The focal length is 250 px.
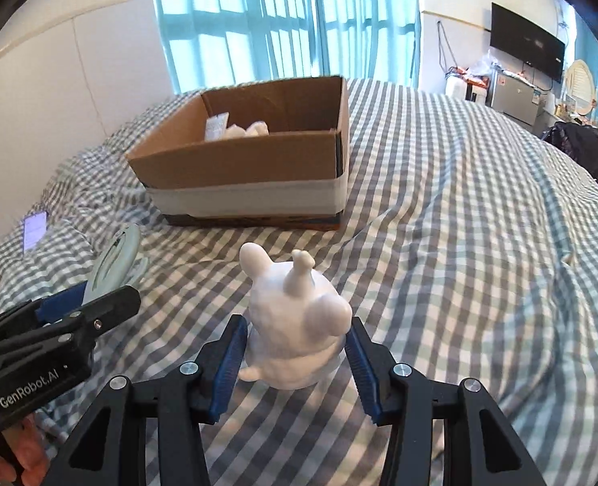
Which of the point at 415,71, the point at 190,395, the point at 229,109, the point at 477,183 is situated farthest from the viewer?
the point at 415,71

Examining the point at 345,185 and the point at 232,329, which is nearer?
the point at 232,329

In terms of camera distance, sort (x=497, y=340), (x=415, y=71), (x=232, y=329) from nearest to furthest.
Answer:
(x=232, y=329), (x=497, y=340), (x=415, y=71)

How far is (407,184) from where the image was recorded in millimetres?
269

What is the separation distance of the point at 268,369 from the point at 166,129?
299 millimetres

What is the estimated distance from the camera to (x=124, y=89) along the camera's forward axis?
0.544 m

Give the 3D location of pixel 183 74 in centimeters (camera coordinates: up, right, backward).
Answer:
(74.8, -49.8, -81.7)

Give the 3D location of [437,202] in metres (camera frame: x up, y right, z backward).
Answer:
(0.045, 0.150, -0.237)

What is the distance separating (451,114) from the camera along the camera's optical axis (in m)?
0.376

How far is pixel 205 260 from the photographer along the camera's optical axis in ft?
0.761

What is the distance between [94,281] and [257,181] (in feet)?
0.517

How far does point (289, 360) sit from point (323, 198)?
0.501ft

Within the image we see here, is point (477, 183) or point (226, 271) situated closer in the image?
point (226, 271)

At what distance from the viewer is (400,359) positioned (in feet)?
0.426

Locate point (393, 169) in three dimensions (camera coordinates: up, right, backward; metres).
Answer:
(0.094, 0.121, -0.292)

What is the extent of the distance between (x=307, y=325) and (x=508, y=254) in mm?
211

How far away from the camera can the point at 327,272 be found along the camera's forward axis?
0.697ft

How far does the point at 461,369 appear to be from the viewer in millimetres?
120

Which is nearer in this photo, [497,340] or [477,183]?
[497,340]

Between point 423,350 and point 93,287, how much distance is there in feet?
0.747

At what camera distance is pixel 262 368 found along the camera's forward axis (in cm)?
10.0

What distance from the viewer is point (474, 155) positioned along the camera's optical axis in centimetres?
28.5

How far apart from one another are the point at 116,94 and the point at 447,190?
90.7 centimetres
